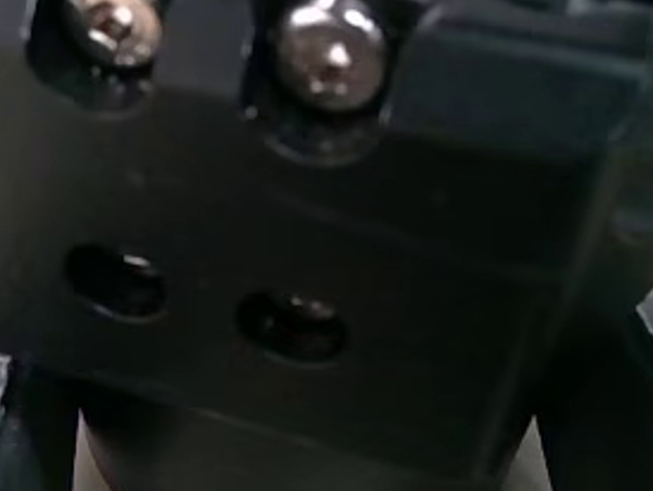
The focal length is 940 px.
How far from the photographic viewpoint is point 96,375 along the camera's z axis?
0.190 feet

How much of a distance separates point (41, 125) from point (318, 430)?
25 millimetres

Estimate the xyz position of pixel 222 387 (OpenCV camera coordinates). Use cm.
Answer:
(-0.6, 0.9, 5.6)

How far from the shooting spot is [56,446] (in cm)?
7.3

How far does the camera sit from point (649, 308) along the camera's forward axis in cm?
7.4

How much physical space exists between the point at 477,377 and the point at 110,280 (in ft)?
0.071

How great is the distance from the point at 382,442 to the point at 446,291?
0.012 meters

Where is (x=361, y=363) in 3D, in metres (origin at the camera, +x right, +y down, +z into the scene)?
(0.002, 0.007, 0.053)

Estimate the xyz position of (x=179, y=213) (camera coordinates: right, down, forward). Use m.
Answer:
(-0.008, -0.002, 0.049)

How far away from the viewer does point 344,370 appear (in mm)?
54

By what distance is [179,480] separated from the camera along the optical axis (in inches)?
2.94

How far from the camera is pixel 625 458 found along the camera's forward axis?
0.231 ft

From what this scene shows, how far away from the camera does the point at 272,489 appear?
0.072 metres

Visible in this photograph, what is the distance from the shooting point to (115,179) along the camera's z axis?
0.160ft

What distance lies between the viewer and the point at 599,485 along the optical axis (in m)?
0.074
